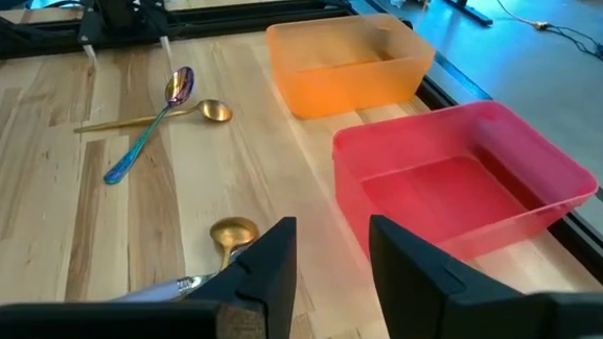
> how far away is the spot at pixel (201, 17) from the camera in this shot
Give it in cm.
57.7 cm.
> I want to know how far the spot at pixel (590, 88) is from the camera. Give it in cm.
210.6 cm.
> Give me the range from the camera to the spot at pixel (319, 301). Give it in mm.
259 mm.
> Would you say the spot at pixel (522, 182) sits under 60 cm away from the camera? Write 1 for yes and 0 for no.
1
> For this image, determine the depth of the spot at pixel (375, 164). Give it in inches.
13.2 in.
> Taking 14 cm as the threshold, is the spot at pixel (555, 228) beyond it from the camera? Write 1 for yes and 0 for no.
1
